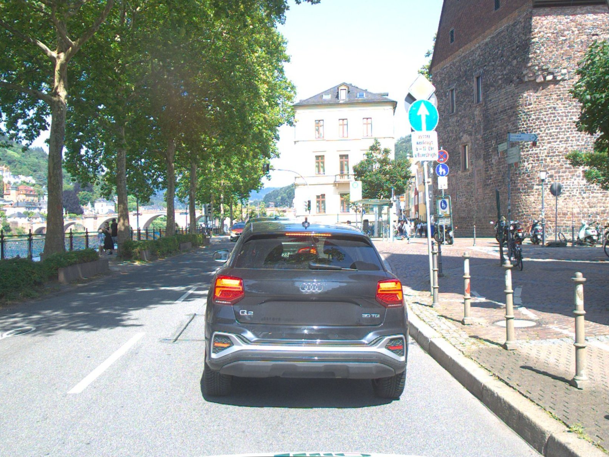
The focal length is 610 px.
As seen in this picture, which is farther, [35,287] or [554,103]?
[554,103]

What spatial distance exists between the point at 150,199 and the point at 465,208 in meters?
25.1

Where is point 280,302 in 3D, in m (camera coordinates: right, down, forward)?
(-0.19, 0.55, 4.82)

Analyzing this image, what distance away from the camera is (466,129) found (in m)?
48.8

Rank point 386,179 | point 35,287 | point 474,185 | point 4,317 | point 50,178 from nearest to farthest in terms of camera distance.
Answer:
point 4,317
point 35,287
point 50,178
point 386,179
point 474,185

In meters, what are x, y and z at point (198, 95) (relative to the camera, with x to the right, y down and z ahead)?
(-5.20, -6.26, 30.08)

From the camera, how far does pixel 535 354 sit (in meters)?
6.28

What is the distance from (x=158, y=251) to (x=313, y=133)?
41.4 m

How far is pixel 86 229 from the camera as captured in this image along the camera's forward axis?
104 ft

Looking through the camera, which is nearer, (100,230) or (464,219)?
(100,230)

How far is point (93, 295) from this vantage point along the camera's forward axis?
1418 cm

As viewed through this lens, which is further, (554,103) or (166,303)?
(554,103)

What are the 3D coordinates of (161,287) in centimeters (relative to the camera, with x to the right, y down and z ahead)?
(-347, 136, 1487)

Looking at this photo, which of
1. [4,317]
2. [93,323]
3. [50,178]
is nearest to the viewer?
[93,323]

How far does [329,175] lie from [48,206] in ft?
170

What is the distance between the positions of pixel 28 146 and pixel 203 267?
11.8 metres

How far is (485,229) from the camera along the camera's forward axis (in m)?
45.7

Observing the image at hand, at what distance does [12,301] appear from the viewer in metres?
12.8

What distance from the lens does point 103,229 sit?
31.5 meters

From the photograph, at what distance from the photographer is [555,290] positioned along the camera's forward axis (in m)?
11.1

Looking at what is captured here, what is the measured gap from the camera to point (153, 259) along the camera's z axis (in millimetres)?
27772

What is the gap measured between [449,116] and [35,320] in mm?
46019

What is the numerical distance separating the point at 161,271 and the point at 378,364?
16.6m
